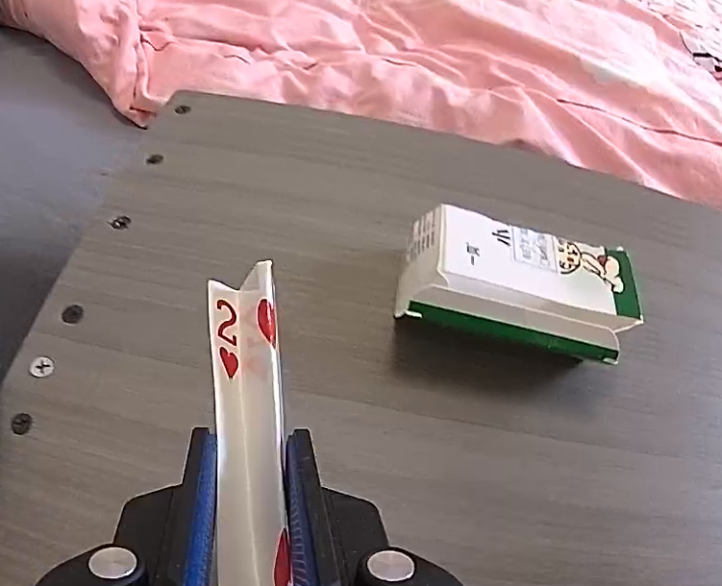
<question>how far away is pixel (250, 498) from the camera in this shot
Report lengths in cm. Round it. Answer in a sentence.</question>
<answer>The z-distance from the camera to pixel (250, 498) is 11 centimetres.</answer>
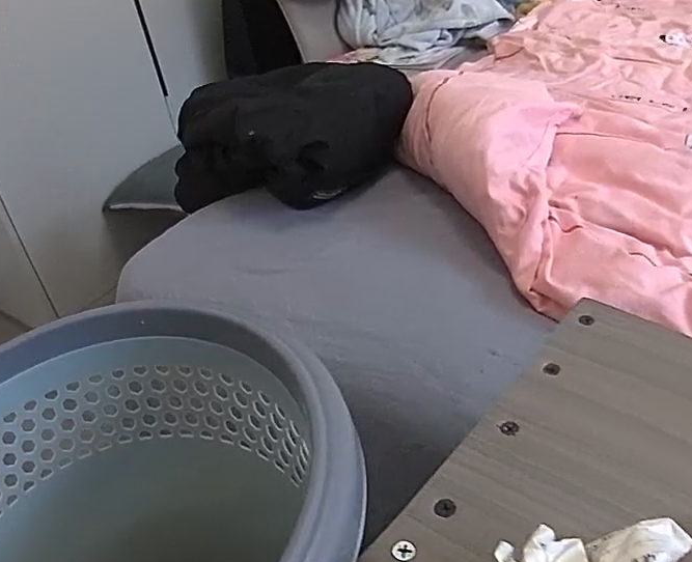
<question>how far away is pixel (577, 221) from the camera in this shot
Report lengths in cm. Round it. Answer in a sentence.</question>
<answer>The z-distance from the camera to pixel (577, 221) is 58 centimetres.</answer>
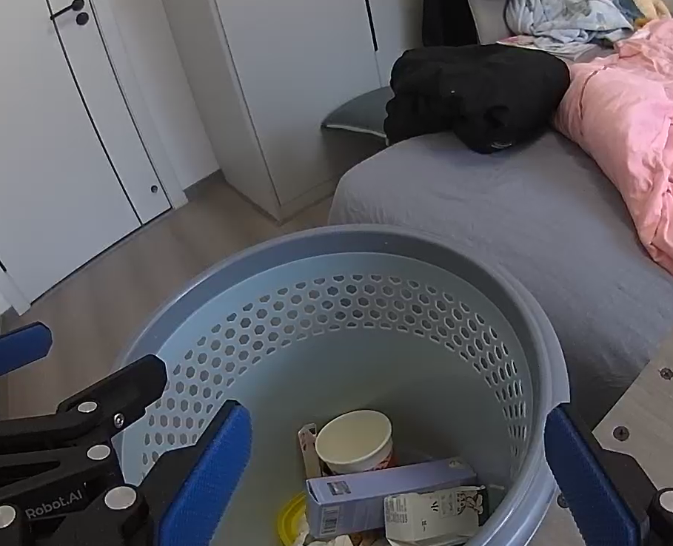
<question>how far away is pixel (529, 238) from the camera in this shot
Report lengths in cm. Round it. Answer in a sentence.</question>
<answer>The z-distance from the camera to pixel (529, 238) is 50 centimetres.</answer>
